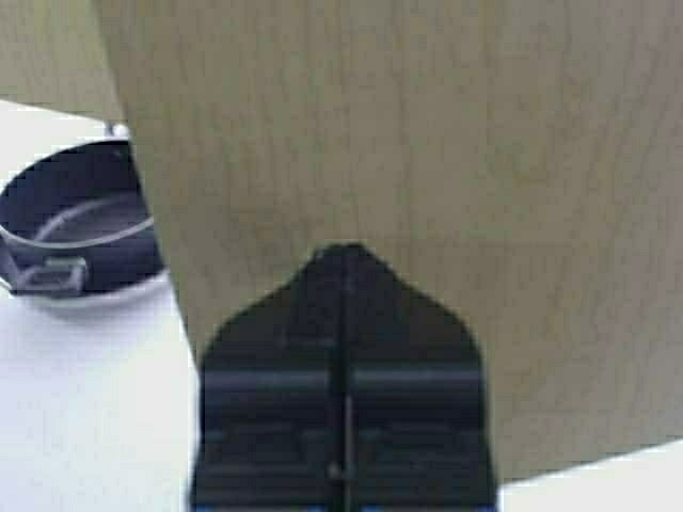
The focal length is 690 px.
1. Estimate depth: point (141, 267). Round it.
About 73 cm.
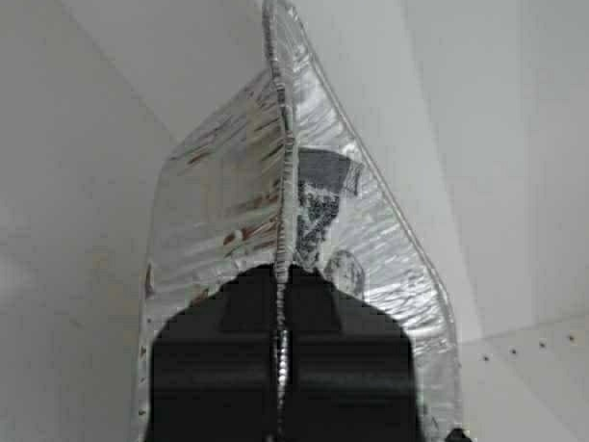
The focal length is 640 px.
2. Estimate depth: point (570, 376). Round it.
About 74 cm.
